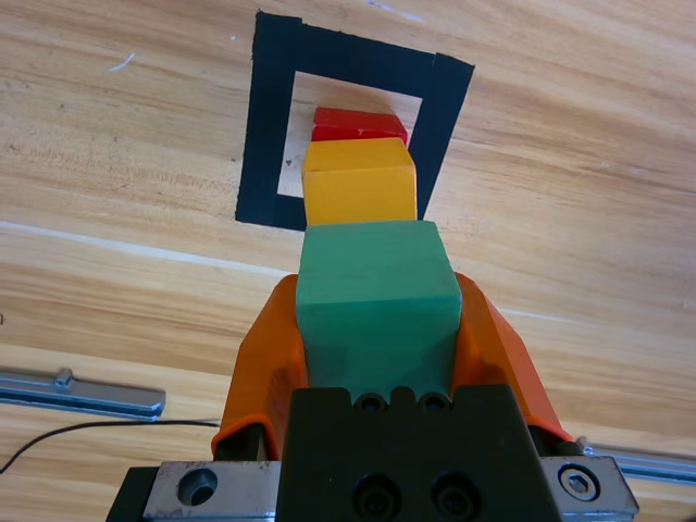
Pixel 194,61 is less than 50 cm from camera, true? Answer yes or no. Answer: Yes
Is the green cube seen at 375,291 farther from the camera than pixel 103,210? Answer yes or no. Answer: No
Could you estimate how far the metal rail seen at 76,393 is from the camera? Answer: About 28.3 cm.
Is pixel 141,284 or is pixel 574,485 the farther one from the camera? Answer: Pixel 141,284 is more distant.
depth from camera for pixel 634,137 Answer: 22.0 cm or so.
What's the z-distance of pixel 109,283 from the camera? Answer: Close to 25.5 cm.
